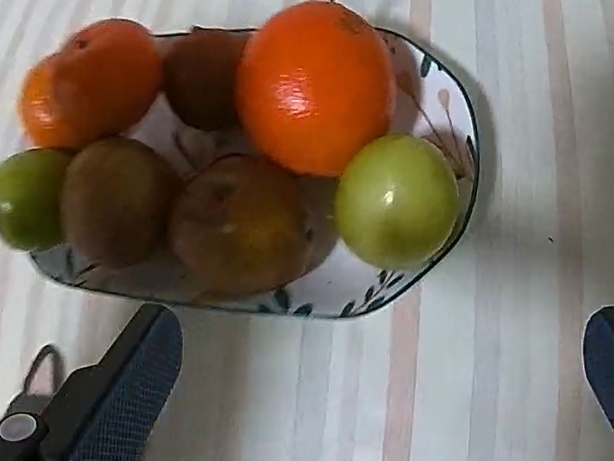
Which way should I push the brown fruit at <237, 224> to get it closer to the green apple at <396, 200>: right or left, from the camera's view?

right

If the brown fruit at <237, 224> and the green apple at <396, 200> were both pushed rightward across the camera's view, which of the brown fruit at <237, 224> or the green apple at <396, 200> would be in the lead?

the green apple

